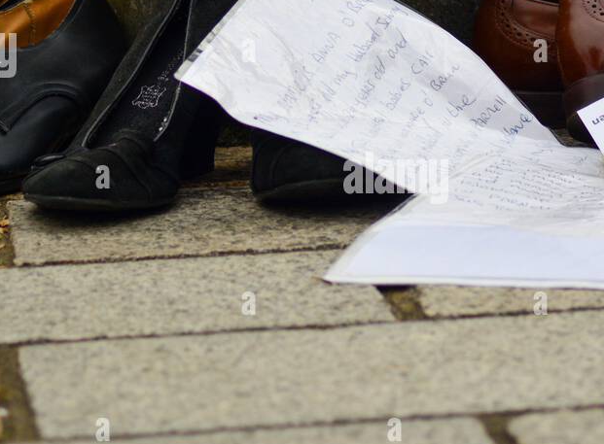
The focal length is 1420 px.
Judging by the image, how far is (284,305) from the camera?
1738mm

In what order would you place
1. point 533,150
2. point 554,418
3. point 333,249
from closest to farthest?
1. point 554,418
2. point 333,249
3. point 533,150

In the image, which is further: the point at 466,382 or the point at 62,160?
the point at 62,160

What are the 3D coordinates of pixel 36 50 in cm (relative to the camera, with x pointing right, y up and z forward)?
(-45, 30, 248)

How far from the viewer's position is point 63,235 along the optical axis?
6.86 ft

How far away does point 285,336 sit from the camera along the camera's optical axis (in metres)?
1.63

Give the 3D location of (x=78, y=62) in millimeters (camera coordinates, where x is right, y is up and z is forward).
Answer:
(-388, 277, 2502)

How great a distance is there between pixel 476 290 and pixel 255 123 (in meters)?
0.50

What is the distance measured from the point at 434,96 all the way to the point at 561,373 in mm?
902

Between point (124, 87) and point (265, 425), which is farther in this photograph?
point (124, 87)

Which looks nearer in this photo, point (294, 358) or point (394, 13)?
point (294, 358)

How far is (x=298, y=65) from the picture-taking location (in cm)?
220

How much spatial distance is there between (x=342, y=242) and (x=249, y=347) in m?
0.42

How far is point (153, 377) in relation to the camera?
60.4 inches

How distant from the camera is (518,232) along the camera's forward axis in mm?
1897

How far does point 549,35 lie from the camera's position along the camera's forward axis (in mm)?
2520

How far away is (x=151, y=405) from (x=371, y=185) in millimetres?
739

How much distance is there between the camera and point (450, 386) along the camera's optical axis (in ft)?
4.84

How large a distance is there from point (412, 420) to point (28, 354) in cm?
47

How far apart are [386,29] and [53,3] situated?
2.13 ft

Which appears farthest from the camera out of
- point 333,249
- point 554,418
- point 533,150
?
point 533,150

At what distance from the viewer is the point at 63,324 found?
1.71m

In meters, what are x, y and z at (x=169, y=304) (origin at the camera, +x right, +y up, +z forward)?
(-0.16, -0.10, 1.77)
